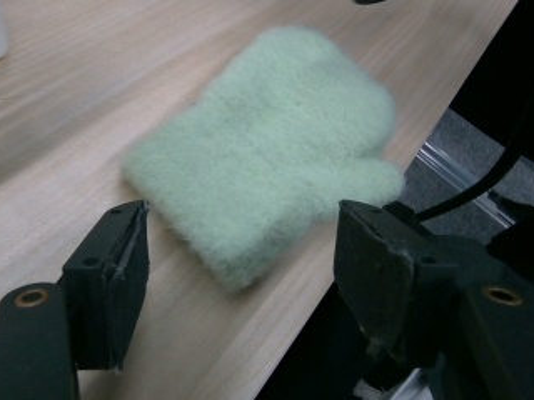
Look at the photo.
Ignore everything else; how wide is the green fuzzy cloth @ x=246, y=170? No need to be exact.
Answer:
That'd be about 0.07 m.
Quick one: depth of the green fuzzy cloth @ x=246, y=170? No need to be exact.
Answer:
0.14 m, roughly.
